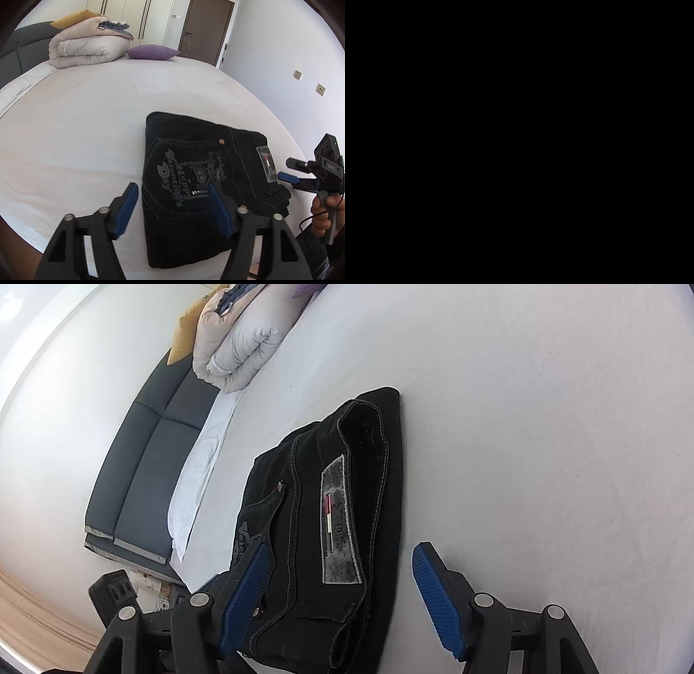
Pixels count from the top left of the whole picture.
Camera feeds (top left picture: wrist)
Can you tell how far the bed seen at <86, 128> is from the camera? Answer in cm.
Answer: 22.7 centimeters
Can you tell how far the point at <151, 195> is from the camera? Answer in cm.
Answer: 15.1 centimeters
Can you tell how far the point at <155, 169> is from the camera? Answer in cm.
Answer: 17.1 centimeters
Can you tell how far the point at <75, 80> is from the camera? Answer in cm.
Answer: 41.4 centimeters
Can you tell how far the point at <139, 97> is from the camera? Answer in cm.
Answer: 34.4 centimeters
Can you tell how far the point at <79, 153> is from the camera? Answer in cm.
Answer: 18.5 centimeters
